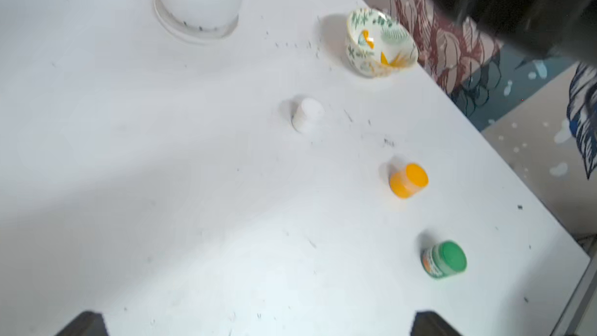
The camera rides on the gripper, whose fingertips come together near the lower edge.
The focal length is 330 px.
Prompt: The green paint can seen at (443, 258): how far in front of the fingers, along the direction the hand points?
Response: Around 0.204 m to go.

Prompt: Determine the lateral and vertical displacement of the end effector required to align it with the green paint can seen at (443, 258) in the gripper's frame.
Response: Go 0.201 m to the right and 0.184 m down.

